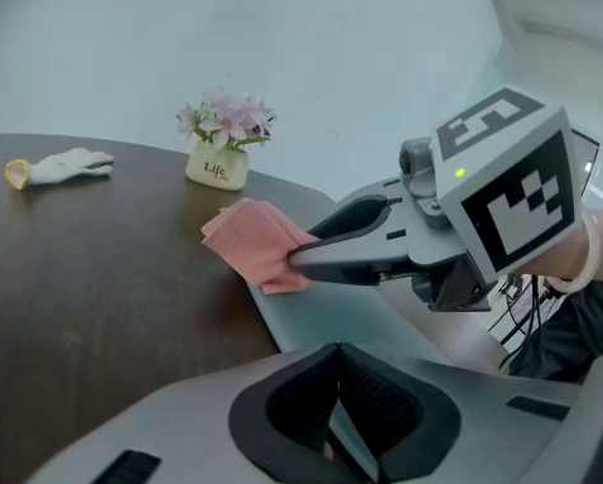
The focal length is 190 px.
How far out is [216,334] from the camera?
13.2 cm

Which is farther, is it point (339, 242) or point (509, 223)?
point (339, 242)

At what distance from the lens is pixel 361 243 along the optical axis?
0.120 metres

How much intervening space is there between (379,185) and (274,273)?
11.9 centimetres

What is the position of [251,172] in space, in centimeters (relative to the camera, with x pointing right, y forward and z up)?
(-16.8, 62.5, 22.9)

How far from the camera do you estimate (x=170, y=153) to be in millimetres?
489

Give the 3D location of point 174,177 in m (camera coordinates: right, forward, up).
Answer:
(-0.256, 0.355, 0.129)

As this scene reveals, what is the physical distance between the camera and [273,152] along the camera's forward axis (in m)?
0.657

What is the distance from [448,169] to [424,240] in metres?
0.039

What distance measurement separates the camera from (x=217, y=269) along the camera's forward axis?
0.628 feet

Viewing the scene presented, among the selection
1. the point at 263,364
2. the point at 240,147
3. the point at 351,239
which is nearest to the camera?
the point at 263,364

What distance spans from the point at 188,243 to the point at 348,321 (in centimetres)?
19.3

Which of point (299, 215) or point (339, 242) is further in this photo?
point (299, 215)

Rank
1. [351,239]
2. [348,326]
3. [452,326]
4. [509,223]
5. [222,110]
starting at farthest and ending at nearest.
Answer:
1. [222,110]
2. [452,326]
3. [348,326]
4. [351,239]
5. [509,223]

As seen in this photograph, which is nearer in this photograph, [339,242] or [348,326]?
[339,242]

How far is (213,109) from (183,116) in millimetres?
70

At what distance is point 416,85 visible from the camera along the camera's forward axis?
69.2 cm

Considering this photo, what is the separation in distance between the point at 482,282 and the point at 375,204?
3.83 inches

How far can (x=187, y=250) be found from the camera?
198 mm

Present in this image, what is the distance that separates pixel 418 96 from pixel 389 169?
1.389 ft

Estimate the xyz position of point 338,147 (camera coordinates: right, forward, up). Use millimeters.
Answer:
(143, 743, 396)

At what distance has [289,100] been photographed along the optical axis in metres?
0.577

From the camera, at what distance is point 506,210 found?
0.048 m
